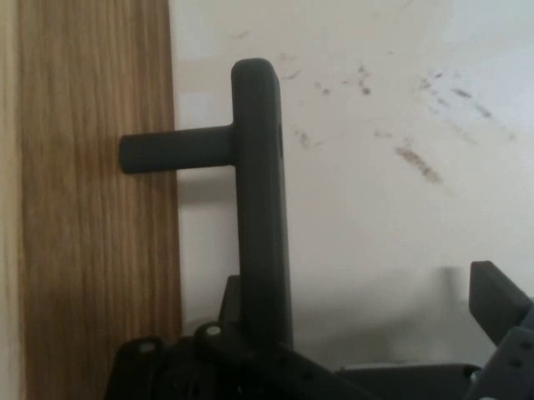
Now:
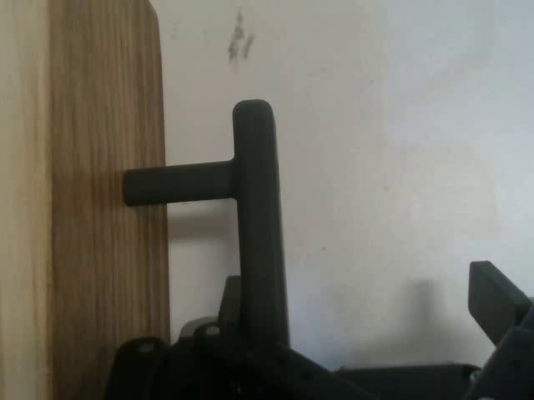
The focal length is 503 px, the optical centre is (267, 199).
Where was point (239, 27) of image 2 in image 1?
out of view
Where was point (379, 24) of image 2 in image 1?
out of view
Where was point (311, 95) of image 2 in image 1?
out of view
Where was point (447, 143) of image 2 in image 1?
out of view
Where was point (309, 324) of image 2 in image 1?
out of view
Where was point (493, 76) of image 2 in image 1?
out of view
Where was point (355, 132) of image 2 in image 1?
out of view
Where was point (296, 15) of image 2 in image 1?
out of view
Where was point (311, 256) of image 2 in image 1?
out of view
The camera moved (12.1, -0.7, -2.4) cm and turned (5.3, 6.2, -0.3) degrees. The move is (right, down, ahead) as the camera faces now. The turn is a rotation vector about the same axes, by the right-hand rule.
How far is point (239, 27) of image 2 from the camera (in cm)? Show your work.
In image 1: out of view, so can't triangulate
Depth by eye ≈ 26.5 cm
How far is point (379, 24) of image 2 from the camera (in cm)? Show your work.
In image 1: out of view, so can't triangulate
Depth by eye ≈ 25.9 cm
